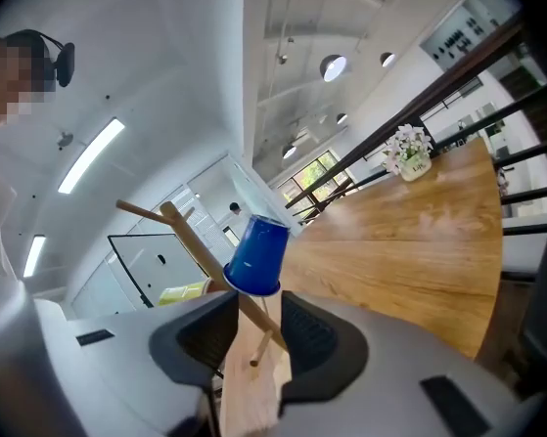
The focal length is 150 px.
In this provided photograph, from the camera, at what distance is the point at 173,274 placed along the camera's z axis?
4.320 feet

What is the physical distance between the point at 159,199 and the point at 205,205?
0.833 meters

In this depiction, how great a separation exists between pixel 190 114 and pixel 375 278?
357.6 cm

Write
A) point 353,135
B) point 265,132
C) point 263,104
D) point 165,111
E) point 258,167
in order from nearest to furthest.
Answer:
point 165,111 < point 263,104 < point 265,132 < point 258,167 < point 353,135

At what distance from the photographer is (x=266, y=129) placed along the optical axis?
452.7 cm

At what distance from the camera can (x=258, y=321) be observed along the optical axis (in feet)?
0.628

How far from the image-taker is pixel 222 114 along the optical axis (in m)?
2.035

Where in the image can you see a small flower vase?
(408, 155)

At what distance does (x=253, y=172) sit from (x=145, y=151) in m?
2.206

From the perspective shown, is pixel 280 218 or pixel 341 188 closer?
pixel 280 218

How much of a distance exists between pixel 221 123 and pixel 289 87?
2.418m

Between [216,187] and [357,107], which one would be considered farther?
[357,107]

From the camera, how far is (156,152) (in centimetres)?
215.9

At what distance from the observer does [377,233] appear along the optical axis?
0.397 meters

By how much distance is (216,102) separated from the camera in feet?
6.039

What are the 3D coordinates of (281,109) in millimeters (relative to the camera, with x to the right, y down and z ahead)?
(294, -3439, 4041)

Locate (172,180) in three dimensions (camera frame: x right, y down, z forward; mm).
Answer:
(-1740, -676, 2195)

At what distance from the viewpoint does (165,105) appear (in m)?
1.783
